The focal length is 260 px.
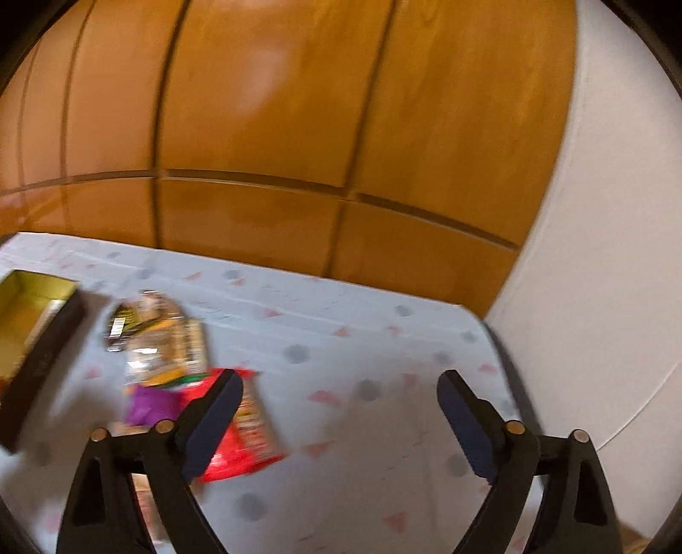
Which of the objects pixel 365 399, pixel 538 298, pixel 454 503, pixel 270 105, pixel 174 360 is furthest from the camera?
pixel 538 298

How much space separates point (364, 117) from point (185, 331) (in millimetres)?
405

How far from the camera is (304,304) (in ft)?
1.370

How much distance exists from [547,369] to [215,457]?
501 mm

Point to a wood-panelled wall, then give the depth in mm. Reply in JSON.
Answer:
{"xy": [298, 127], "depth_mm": 352}

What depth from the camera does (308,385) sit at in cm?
29.9

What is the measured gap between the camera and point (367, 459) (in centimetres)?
23.6

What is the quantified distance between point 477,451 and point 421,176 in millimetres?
425

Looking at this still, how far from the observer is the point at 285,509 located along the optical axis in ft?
0.576

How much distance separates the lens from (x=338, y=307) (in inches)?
16.92

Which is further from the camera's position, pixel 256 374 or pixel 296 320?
pixel 296 320

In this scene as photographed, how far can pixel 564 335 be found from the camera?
321 millimetres

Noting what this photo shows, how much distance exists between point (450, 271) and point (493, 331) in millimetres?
193

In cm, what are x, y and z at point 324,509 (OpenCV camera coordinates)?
(-1.4, 19.5, 18.3)

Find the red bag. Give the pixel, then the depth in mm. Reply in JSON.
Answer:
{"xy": [247, 426], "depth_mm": 213}

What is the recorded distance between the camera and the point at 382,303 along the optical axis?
46.5 cm

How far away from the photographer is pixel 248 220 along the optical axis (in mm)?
447

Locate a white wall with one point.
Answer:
(617, 255)

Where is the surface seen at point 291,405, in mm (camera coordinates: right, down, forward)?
(-53, 120, 271)

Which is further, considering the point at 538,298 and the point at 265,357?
the point at 538,298
